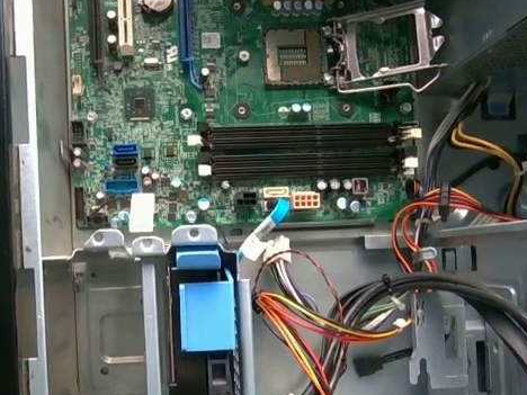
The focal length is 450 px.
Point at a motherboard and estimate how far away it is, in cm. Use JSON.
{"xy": [212, 115], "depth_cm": 31.1}
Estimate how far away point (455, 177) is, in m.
0.328
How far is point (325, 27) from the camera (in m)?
0.314
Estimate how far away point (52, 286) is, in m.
0.260
